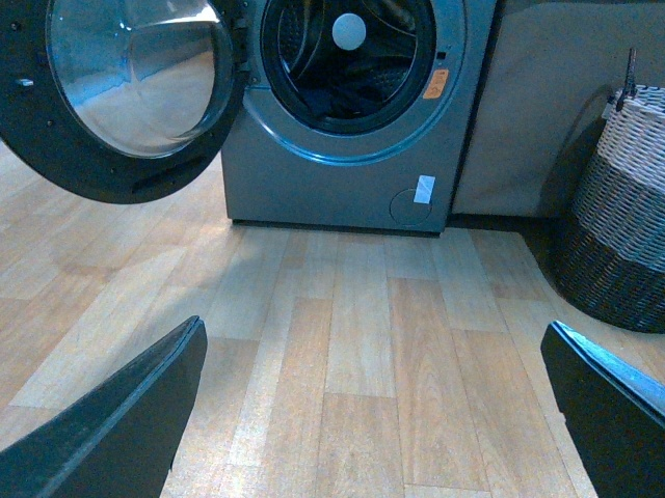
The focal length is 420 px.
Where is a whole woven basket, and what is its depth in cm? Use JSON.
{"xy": [610, 241], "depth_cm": 90.4}
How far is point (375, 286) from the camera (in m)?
1.00
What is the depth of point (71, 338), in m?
0.80
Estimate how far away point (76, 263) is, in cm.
100.8
